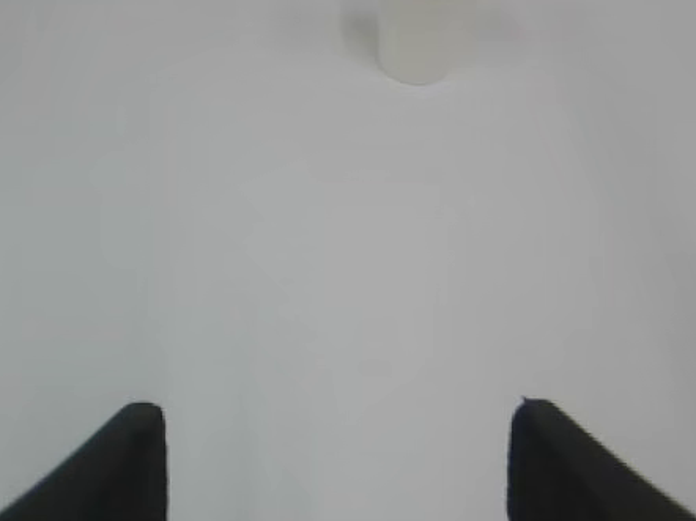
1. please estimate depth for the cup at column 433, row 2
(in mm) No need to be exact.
Approximately 493mm
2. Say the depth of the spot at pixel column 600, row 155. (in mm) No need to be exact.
Approximately 519mm
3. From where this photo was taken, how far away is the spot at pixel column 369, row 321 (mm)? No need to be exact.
Approximately 417mm
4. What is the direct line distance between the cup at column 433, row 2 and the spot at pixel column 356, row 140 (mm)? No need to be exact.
Approximately 99mm
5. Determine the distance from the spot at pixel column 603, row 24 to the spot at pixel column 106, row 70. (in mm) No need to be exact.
Approximately 381mm
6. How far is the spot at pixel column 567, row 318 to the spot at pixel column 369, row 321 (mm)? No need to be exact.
Approximately 109mm
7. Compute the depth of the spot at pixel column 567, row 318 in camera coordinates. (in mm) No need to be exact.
Approximately 429mm
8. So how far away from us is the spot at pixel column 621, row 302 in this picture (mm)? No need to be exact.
Approximately 439mm
